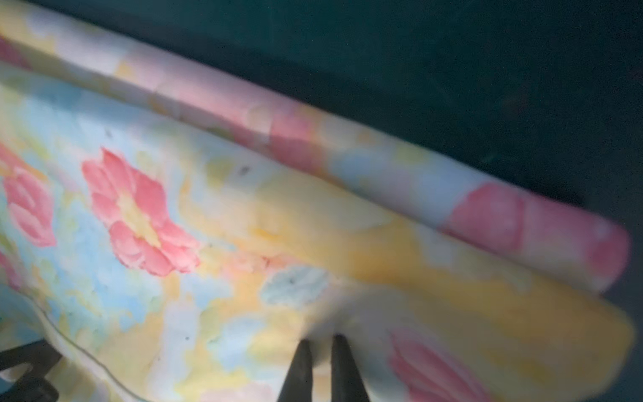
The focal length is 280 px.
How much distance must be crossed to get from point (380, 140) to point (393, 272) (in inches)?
1.21

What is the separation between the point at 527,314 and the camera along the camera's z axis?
0.066m

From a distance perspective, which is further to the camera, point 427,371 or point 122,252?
point 122,252

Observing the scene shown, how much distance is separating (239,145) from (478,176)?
61mm

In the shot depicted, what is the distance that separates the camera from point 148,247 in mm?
103

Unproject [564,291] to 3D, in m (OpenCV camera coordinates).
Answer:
(0.054, 0.019, 0.064)

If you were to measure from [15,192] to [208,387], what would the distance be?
0.113 m

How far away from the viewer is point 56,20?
0.087 meters

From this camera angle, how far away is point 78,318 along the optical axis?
0.465 ft

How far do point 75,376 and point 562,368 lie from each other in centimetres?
22.9

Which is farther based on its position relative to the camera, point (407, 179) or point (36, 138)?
point (36, 138)

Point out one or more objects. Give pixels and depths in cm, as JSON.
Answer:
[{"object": "skirt", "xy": [138, 217], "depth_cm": 9.7}]

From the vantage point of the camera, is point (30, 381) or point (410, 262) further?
point (30, 381)

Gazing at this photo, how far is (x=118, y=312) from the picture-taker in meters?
0.127

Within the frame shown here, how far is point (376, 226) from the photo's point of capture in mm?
70

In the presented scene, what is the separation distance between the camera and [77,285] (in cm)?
13.1

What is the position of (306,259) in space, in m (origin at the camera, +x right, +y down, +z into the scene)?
(-0.004, 0.015, 0.080)

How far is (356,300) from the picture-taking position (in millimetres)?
81
